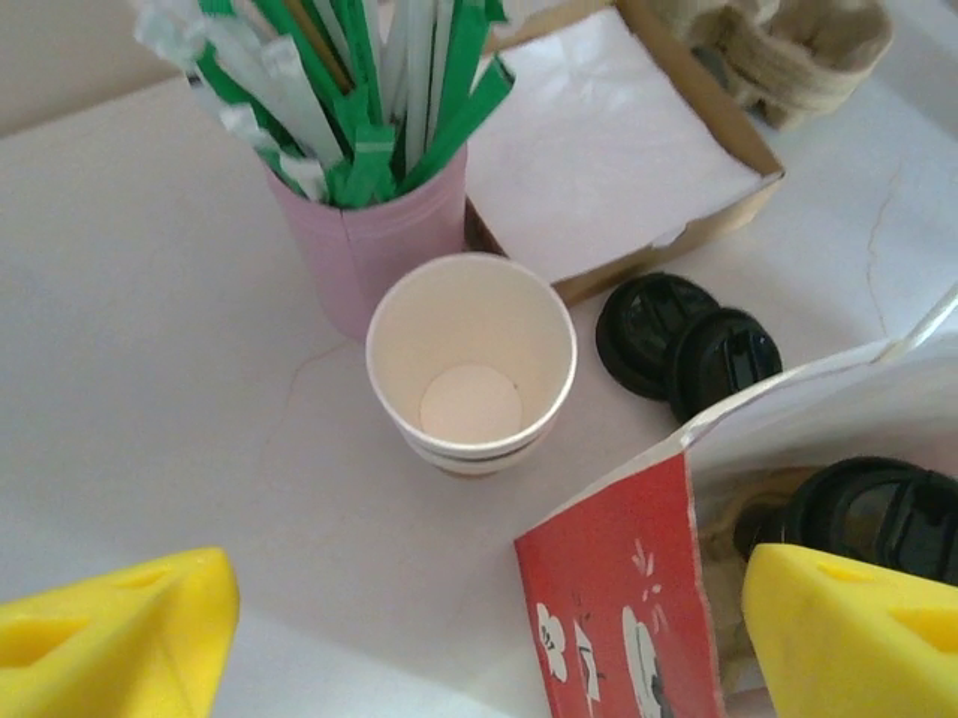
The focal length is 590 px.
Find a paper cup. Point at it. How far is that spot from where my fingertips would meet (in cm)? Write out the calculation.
Where the fingertips would meet: at (489, 577), depth ≈ 9.4 cm
Paper cup: at (470, 340), depth ≈ 32.3 cm
Forward = object depth − fingertip depth = 32.3 − 9.4 = 22.9 cm
Right of the fingertips ≈ -0.7 cm
Down from the fingertips ≈ -4.5 cm
Distance = √(forward² + right² + down²) = √(22.9² + (-0.7)² + (-4.5)²) = 23.3 cm
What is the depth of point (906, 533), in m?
0.246
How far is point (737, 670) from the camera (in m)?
0.320
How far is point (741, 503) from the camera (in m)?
0.340
